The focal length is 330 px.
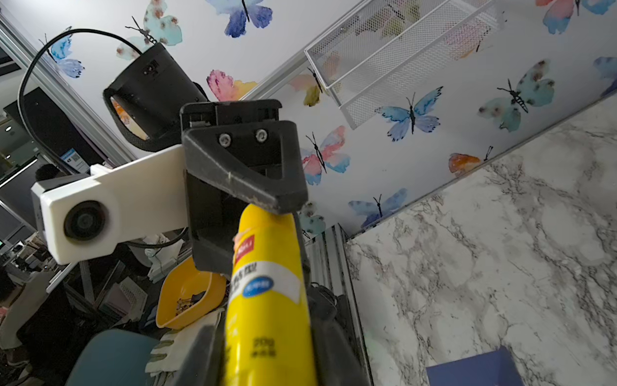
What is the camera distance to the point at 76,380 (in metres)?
1.182

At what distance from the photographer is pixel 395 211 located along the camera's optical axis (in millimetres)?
874

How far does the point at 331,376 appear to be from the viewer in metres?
0.077

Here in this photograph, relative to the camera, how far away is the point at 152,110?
221 mm

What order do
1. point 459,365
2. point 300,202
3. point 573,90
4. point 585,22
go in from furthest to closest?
1. point 573,90
2. point 585,22
3. point 459,365
4. point 300,202

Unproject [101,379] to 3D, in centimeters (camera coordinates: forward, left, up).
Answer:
(123.0, 79.4, -66.4)

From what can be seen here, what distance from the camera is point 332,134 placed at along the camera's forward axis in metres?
0.774

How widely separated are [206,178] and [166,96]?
10.8cm

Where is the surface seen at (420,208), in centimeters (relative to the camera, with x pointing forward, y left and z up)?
(76.5, -23.4, -2.6)

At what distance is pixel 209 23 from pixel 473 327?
0.673 m

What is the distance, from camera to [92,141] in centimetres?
66.8

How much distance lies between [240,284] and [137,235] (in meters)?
0.102

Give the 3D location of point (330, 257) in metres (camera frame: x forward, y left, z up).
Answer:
(0.810, -0.044, -0.138)

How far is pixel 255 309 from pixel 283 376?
0.77 inches

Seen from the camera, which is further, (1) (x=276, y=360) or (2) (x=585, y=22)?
(2) (x=585, y=22)

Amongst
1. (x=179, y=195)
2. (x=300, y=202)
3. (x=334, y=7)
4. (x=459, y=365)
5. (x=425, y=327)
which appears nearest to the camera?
(x=300, y=202)

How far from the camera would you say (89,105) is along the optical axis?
0.656m

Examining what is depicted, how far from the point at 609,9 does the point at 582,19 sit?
42 millimetres

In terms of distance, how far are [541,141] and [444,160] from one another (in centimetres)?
17.7

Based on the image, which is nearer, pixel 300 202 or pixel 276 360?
pixel 276 360

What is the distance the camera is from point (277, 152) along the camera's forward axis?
0.583ft

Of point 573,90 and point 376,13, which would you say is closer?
point 376,13

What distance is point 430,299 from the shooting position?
0.613 metres
